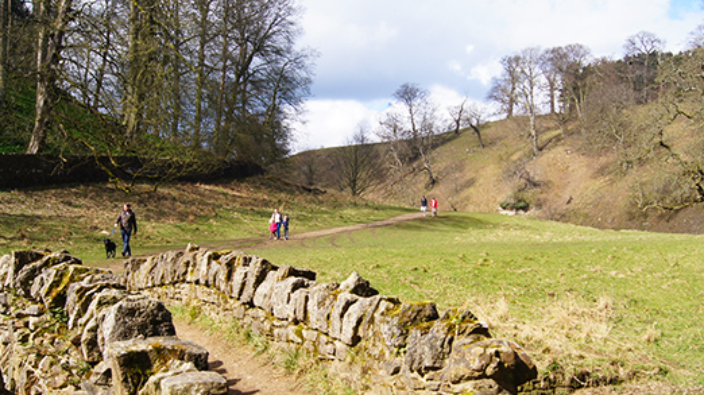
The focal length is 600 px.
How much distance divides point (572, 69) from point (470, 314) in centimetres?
7483

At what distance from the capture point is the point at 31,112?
112 ft

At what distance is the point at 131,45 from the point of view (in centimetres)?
1796

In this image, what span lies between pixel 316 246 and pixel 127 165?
13246 mm

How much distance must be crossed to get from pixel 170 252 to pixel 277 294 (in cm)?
506

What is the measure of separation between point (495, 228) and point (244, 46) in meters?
23.0

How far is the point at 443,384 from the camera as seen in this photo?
5397 millimetres

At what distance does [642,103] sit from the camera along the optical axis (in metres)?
70.8

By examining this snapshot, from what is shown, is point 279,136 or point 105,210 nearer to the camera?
point 105,210

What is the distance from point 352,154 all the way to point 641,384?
53984mm

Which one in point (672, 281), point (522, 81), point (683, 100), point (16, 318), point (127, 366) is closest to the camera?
point (127, 366)

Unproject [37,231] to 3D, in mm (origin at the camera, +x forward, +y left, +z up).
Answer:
(21626, 11020, -1208)

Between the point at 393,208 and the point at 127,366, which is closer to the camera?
the point at 127,366

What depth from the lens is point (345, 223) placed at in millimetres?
34025

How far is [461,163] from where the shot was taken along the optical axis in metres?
76.9

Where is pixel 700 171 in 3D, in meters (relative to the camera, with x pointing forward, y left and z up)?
(28.78, -17.07, 1.26)

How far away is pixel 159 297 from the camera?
12.5 m

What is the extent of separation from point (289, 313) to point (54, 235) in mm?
16639

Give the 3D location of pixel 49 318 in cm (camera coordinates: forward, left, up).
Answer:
(786, 389, -157)

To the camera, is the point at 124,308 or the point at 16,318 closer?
the point at 124,308

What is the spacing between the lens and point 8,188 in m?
25.1

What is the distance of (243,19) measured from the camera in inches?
1683

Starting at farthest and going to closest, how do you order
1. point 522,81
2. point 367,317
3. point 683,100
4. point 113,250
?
point 522,81 → point 683,100 → point 113,250 → point 367,317
